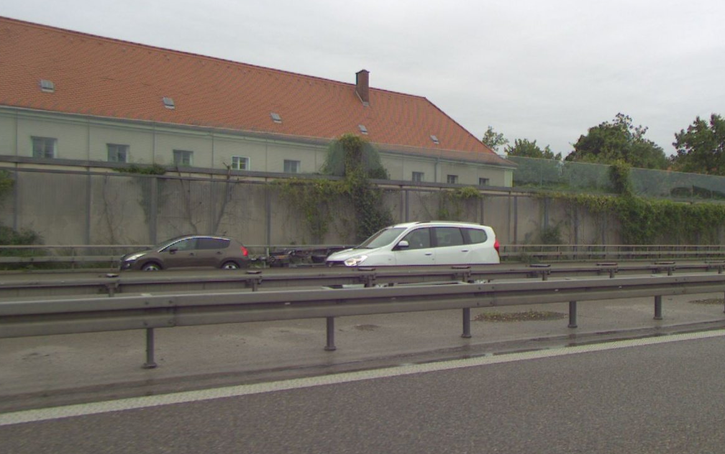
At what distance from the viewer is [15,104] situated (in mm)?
28174

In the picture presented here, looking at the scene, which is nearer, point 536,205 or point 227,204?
point 227,204

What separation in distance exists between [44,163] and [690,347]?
24.5 m

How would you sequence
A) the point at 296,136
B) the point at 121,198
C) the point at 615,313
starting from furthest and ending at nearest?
the point at 296,136, the point at 121,198, the point at 615,313

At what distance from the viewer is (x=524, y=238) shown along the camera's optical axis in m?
15.5

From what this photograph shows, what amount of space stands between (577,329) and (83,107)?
92.2 ft

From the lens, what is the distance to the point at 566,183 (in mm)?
38302

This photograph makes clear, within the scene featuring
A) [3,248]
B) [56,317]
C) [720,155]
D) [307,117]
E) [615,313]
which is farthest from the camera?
[720,155]

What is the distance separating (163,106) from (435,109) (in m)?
22.1

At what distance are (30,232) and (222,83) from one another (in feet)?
52.9

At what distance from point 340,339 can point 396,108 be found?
38.9 m

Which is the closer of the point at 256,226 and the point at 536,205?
the point at 256,226

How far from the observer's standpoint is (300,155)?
36725 mm

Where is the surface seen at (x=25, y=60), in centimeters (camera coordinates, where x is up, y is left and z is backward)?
(783, 1649, -3088)

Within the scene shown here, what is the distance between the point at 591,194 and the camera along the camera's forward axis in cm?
3819

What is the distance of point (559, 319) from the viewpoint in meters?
9.16

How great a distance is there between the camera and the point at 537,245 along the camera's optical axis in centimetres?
1564

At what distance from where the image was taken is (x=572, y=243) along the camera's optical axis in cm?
3761

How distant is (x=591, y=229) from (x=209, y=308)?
36289mm

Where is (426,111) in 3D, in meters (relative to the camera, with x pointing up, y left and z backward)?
(8.55, -4.99, -46.91)

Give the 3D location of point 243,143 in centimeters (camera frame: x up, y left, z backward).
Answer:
(446, 659, -3440)

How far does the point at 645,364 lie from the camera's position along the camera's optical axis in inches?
249

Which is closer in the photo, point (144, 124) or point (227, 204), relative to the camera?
point (227, 204)
